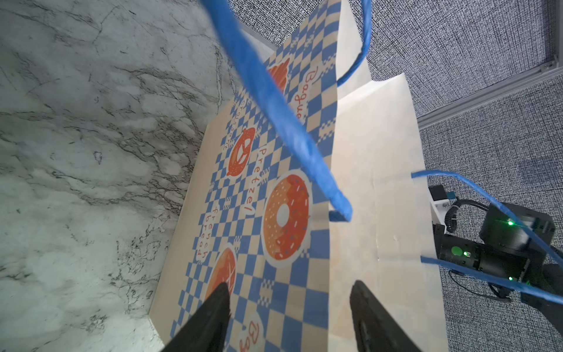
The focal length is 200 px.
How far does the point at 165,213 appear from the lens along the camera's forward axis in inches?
10.97

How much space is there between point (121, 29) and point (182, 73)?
9.0cm

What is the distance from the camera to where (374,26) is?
1.691 feet

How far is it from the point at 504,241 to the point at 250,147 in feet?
1.312

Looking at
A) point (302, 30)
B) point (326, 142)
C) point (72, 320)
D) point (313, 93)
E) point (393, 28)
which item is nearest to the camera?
point (326, 142)

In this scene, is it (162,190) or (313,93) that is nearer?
(313,93)

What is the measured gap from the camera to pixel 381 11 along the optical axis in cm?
48.1

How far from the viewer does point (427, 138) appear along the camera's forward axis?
0.819 meters

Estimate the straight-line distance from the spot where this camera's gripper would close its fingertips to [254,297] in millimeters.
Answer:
19

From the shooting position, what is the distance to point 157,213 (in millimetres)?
272

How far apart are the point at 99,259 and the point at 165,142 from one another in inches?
6.21

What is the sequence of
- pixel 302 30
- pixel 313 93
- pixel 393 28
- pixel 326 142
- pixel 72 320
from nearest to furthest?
pixel 326 142 → pixel 313 93 → pixel 302 30 → pixel 72 320 → pixel 393 28

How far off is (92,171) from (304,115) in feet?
0.920

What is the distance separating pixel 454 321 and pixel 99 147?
40.47 inches

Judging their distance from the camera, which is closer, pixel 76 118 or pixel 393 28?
pixel 76 118

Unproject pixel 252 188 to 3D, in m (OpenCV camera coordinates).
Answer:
(-0.025, 0.008, 0.144)

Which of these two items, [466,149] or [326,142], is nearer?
[326,142]

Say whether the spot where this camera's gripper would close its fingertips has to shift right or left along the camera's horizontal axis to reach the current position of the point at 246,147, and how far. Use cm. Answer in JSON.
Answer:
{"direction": "left", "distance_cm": 3.8}

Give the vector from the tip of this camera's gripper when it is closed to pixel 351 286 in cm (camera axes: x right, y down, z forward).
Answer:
(5.5, 3.8, 7.4)

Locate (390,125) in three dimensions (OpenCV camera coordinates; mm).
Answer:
(104, -48, 197)

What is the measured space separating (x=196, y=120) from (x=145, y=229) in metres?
0.172

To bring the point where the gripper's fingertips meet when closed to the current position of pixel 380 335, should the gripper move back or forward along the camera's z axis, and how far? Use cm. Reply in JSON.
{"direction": "back", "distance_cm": 3.2}

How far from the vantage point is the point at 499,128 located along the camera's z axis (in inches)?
25.47

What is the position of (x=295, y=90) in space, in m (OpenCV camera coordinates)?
(0.006, -0.053, 0.131)

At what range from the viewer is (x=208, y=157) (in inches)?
10.61

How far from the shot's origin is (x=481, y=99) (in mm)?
685

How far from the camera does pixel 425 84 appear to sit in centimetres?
67.9
